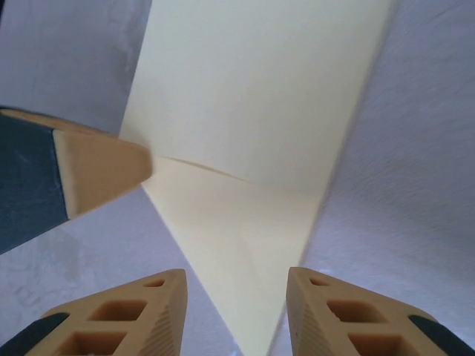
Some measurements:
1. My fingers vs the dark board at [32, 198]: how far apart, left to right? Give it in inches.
left by 3.1 inches
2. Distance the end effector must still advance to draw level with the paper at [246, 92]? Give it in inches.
approximately 3.2 inches
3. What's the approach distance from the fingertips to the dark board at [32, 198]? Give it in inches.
approximately 1.0 inches
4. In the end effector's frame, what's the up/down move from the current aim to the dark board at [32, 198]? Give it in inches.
up by 0.6 inches
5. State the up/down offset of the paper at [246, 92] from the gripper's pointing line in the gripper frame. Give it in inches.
up by 1.7 inches
